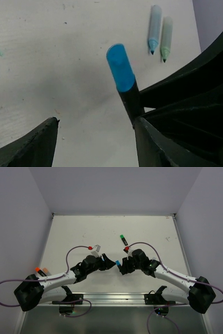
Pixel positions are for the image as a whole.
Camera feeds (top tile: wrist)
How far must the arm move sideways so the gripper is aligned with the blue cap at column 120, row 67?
right by 1.6 cm

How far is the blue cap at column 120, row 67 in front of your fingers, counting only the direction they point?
4.3 cm

